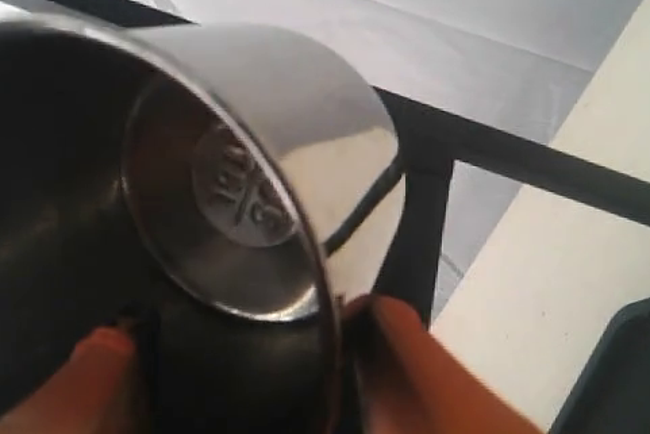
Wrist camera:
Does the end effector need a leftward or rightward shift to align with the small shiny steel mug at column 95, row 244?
Left
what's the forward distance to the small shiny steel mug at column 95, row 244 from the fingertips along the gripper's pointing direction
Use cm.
4.2 centimetres
